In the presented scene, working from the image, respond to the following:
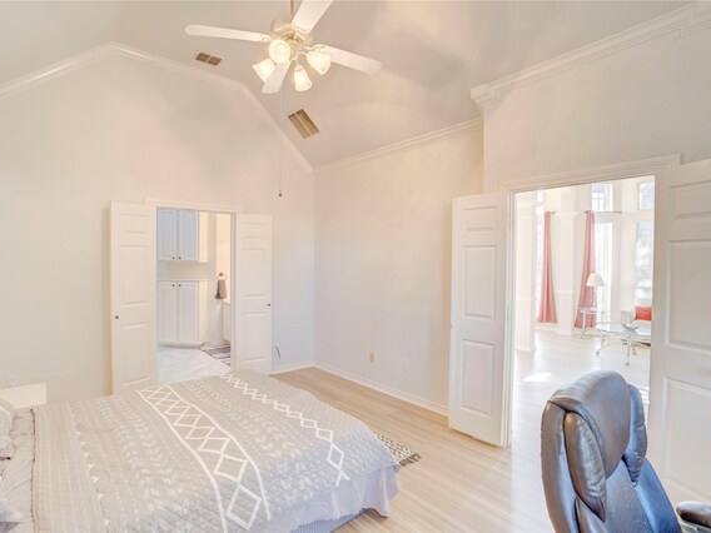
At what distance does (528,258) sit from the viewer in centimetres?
648

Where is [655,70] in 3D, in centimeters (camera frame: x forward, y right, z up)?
(237, 180, 118)

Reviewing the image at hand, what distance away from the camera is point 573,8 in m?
2.45

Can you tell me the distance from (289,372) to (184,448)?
10.9 ft

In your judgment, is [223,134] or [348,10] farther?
[223,134]

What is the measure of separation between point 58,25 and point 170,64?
1.31 m

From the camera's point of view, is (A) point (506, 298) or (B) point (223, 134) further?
(B) point (223, 134)

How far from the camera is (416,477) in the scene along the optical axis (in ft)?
8.73

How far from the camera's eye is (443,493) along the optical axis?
8.16 ft

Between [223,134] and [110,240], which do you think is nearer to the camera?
[110,240]

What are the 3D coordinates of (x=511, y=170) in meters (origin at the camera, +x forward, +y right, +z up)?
(3.03, 1.22, 0.75)

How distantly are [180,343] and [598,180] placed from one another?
6.16 meters

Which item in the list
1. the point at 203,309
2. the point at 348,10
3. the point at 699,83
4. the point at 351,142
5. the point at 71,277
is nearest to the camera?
the point at 699,83

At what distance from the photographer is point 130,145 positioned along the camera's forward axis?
12.6ft

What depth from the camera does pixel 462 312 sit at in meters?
3.38

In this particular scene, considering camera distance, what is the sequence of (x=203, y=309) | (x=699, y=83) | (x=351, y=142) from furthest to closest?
(x=203, y=309) > (x=351, y=142) > (x=699, y=83)

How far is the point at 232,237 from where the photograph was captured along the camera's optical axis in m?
4.62

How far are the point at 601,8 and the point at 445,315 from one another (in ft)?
8.46

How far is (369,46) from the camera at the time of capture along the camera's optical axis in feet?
10.5

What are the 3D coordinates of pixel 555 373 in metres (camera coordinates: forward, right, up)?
(5.15, 2.63, -1.42)

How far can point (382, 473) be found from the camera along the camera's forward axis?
2.20m

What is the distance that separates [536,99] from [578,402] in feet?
8.43

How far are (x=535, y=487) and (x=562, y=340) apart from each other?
530cm
